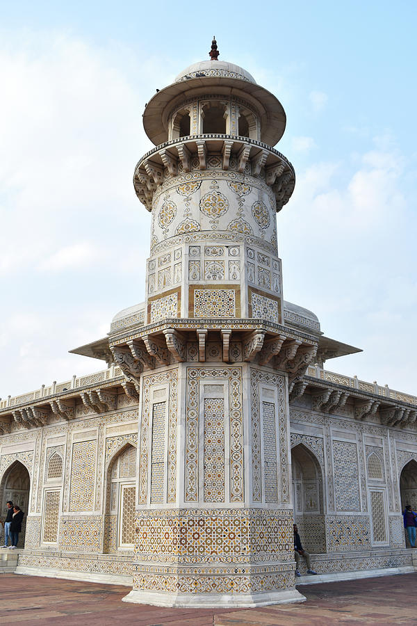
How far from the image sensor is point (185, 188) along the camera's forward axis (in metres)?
13.7

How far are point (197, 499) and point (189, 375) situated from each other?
2.44 metres

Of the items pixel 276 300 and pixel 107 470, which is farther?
pixel 107 470

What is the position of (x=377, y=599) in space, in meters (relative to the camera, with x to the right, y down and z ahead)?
(3.23, 5.47, 11.15)

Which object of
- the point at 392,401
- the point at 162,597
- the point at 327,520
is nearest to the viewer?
the point at 162,597

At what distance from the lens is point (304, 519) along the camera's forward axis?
16172 mm

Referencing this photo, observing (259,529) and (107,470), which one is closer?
(259,529)

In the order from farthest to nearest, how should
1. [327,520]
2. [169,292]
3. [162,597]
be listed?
[327,520], [169,292], [162,597]

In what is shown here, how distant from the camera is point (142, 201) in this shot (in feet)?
51.3

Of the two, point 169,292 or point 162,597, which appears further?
point 169,292

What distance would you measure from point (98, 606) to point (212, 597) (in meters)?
2.04

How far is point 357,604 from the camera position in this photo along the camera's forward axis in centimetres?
1052

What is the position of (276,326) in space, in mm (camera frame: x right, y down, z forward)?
(1396, 276, 11922)

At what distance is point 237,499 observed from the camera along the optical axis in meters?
11.1

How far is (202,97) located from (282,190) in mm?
3038

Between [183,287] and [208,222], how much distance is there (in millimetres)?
1764

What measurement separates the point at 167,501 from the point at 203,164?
24.5 feet

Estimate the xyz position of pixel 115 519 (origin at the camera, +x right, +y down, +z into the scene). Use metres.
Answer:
(-2.55, 5.62, 15.95)

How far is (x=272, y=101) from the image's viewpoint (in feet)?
48.0

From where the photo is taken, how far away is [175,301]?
41.3ft

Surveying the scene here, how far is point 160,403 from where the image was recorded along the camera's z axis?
40.1 feet

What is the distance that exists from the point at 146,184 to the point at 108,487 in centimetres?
839

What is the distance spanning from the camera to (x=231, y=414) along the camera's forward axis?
1165 centimetres
